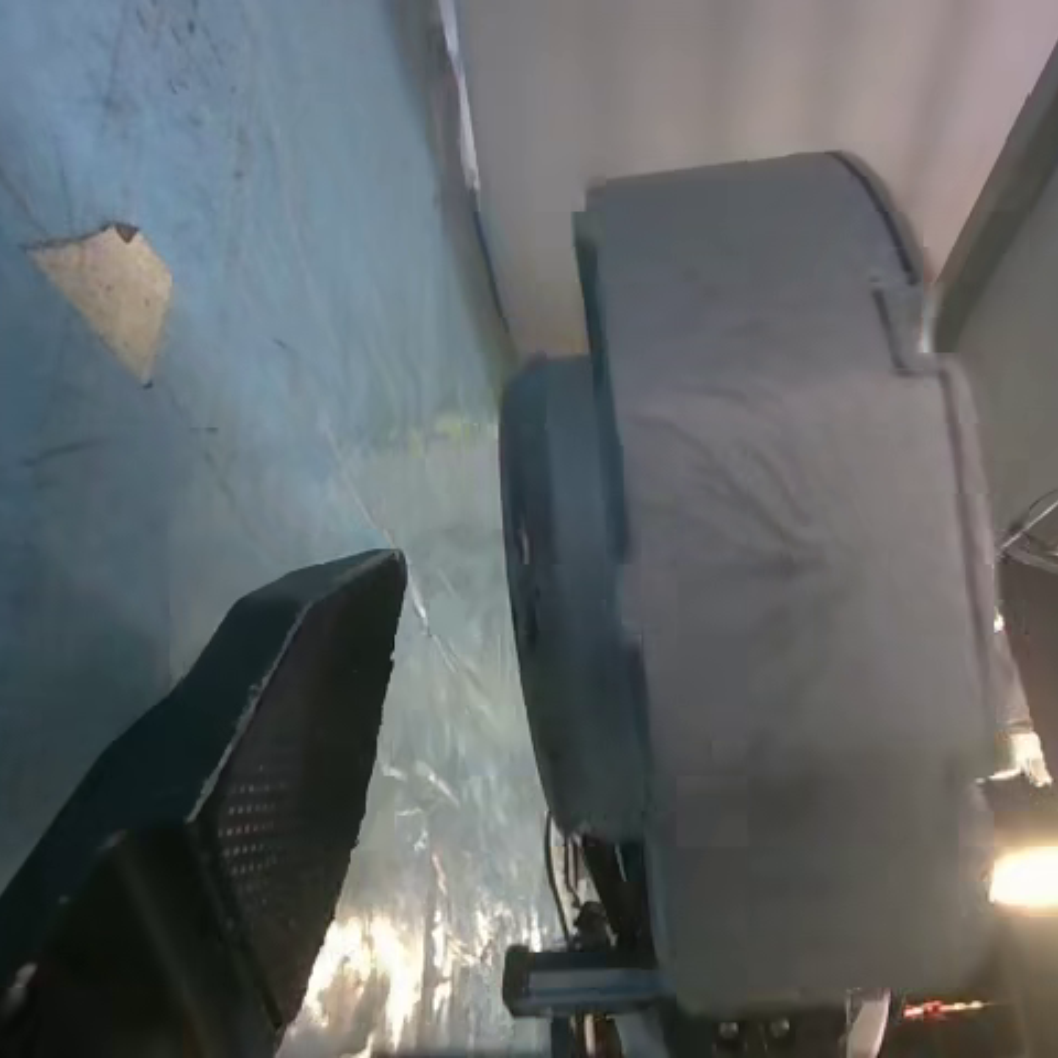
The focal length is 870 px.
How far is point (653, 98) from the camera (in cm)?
73.5
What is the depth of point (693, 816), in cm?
6.7
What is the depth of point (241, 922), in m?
0.063
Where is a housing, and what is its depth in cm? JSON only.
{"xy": [783, 594], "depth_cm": 6.8}
